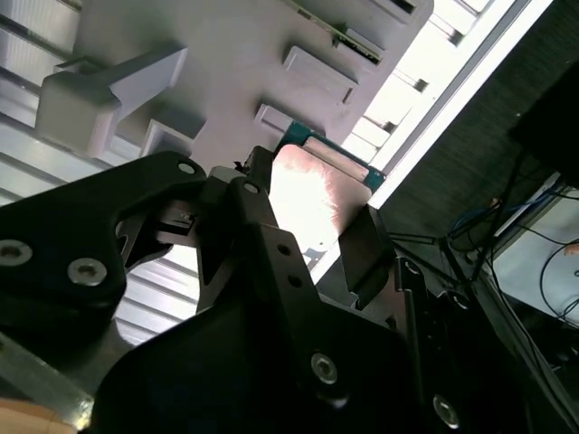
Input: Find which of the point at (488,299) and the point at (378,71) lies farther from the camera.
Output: the point at (488,299)
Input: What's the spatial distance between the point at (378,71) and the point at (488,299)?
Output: 98.7 centimetres
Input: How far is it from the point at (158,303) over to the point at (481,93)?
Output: 108.9 centimetres
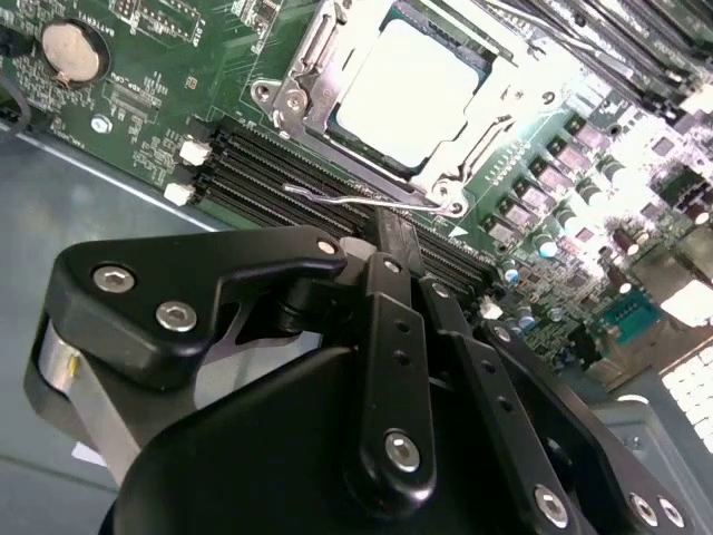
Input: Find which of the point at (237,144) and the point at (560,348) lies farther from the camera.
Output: the point at (560,348)
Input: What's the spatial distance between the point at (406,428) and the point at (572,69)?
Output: 15.3 centimetres
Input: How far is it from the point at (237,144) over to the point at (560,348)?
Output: 19.7 centimetres
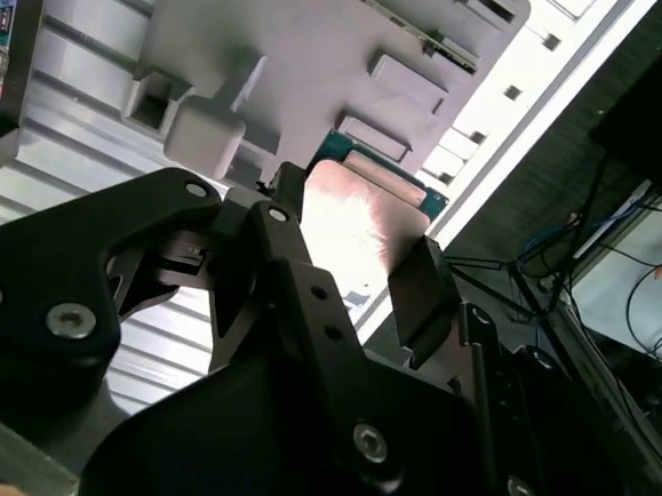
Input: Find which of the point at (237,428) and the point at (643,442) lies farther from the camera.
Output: the point at (643,442)
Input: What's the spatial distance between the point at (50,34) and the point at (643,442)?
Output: 123.5 centimetres
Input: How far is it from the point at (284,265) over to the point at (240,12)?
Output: 26.4 centimetres
